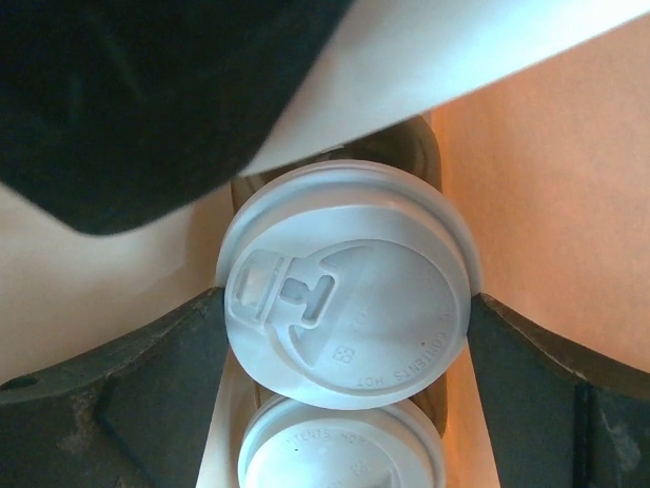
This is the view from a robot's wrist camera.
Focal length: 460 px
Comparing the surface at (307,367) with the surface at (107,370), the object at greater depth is the surface at (307,367).
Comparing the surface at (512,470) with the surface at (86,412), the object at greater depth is the surface at (512,470).
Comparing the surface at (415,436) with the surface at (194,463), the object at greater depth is the surface at (415,436).
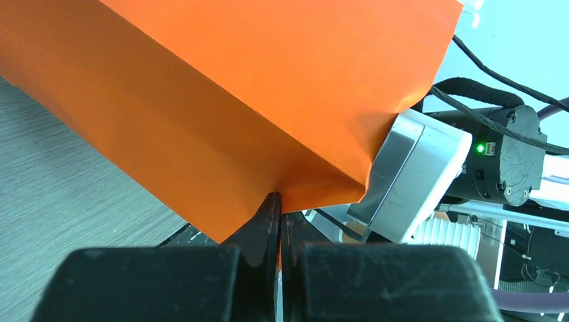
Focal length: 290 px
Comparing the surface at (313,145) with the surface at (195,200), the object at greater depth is the surface at (195,200).
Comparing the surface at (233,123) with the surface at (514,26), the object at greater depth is the surface at (514,26).
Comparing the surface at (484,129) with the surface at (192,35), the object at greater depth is the surface at (484,129).
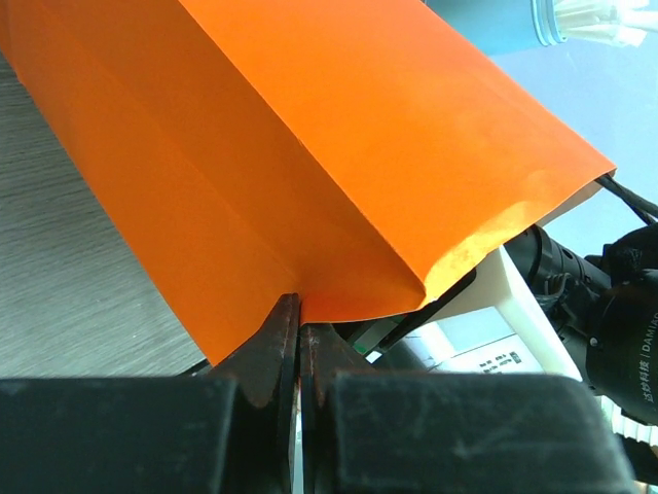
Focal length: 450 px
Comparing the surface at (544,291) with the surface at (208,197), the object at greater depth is the surface at (544,291).
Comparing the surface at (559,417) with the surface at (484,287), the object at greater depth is the surface at (484,287).
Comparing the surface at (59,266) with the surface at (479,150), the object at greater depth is the surface at (59,266).
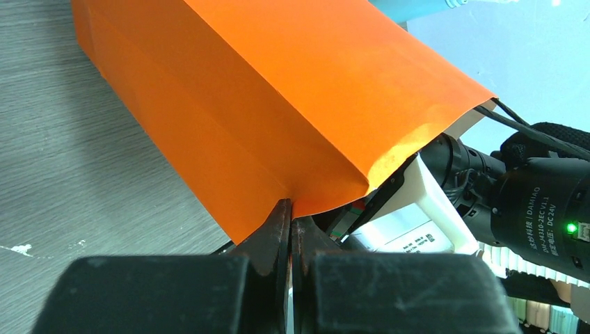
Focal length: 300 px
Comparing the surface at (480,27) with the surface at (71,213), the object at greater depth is the surface at (480,27).
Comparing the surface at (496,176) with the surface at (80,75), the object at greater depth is the surface at (80,75).
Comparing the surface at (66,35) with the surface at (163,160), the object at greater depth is the surface at (163,160).
